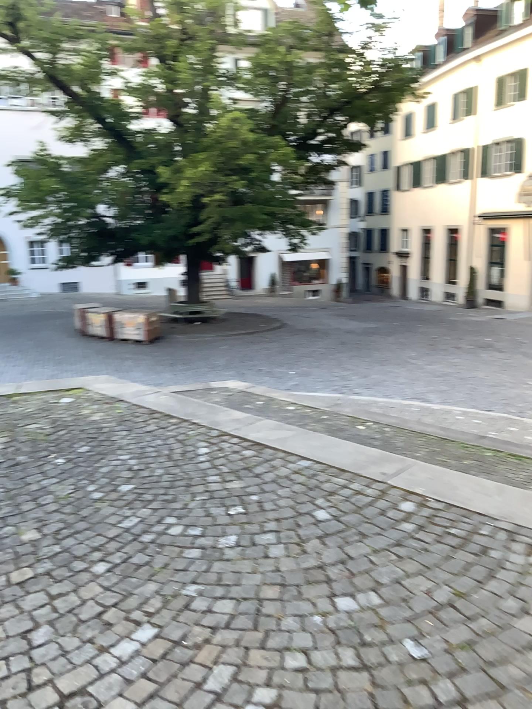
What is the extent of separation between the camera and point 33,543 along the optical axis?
2502 mm

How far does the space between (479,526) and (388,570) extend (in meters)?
0.55

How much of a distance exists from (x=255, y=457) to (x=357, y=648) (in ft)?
5.24

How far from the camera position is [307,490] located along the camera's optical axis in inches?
114

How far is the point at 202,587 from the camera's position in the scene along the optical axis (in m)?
2.14

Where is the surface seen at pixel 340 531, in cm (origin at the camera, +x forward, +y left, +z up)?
(250, -32, -79)

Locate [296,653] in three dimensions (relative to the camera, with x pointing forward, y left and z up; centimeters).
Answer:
(178, -10, -93)

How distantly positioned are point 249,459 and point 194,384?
5.63 feet

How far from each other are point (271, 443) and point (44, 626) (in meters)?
1.72

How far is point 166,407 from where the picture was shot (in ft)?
13.9

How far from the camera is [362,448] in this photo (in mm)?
3373

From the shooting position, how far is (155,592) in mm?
2121

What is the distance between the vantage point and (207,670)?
1722 mm

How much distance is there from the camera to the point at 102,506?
2.80 m

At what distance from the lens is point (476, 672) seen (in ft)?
5.44

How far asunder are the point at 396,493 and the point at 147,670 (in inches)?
58.6

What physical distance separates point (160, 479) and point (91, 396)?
178 cm

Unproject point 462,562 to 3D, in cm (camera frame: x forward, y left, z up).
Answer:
(224, -75, -82)
